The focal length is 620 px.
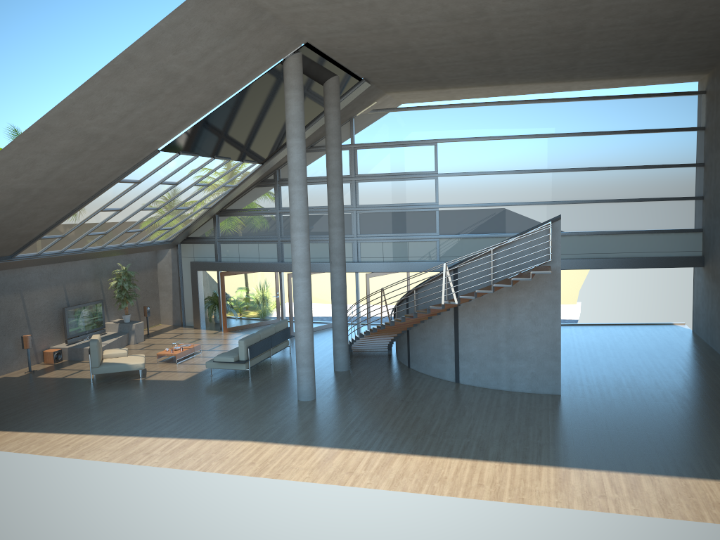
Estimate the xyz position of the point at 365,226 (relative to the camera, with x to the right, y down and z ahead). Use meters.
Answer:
(0.18, -1.31, 18.59)

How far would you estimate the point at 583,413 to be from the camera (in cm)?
1151

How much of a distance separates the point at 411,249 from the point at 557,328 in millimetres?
6564

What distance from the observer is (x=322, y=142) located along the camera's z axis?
1872 cm

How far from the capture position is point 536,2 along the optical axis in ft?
33.1

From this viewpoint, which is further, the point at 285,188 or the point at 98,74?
the point at 285,188

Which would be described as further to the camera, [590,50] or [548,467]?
[590,50]

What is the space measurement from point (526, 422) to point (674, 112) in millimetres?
10684

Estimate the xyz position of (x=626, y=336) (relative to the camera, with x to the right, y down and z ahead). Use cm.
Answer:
(759, 189, 1778)

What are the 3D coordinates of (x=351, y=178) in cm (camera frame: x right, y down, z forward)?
(-24, -270, 1849)

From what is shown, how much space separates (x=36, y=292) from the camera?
1671 centimetres

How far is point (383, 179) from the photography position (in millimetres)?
18280

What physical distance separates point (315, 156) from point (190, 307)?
702cm

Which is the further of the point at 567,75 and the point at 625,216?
the point at 625,216

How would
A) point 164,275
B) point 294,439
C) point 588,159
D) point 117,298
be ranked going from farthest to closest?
1. point 164,275
2. point 117,298
3. point 588,159
4. point 294,439

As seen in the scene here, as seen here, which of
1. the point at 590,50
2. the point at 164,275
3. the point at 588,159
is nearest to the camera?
the point at 590,50

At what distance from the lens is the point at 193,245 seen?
21.1 metres

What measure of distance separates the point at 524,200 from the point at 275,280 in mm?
8817

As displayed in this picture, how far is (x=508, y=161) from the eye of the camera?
17562 millimetres

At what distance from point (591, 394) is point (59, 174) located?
1124cm

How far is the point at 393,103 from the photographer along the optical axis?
19.2 m

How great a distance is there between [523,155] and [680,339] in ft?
21.8

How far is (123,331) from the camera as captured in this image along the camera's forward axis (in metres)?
19.0
